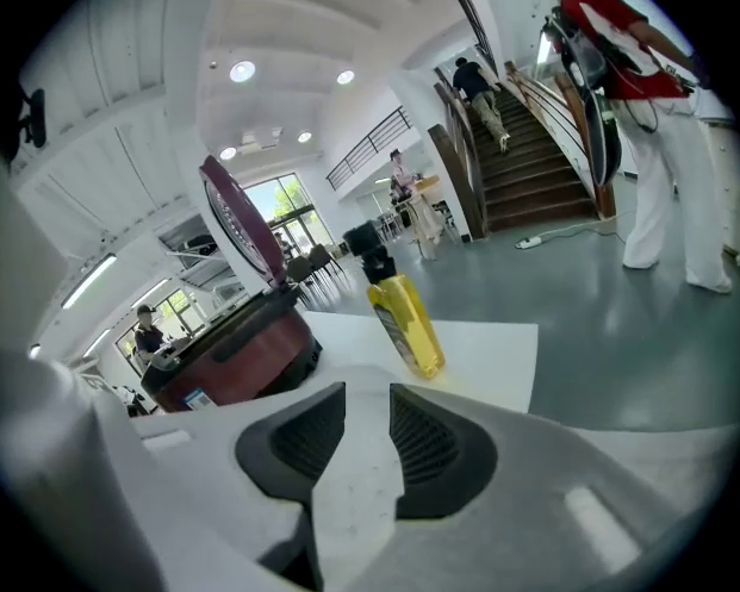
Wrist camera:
[request] closest to cam between the point at (529, 267) and the point at (466, 167)?
[reply] The point at (529, 267).
[request] please estimate depth for the point at (315, 371)
[reply] Roughly 35.9 cm.
[request] Need depth of the point at (302, 385) from the camera.
[reply] Roughly 33.4 cm.
[request] Estimate depth: the point at (377, 409).
[reply] Roughly 22.2 cm.
[request] Under 400 cm from the camera, the point at (318, 138)?
[reply] No.
[request] From the camera, how far is the point at (417, 430)?
[reply] Roughly 7.5 cm.
[request] What is the Euclidean distance between the point at (529, 267) and the point at (466, 167)?
[reply] Roughly 151.5 cm.
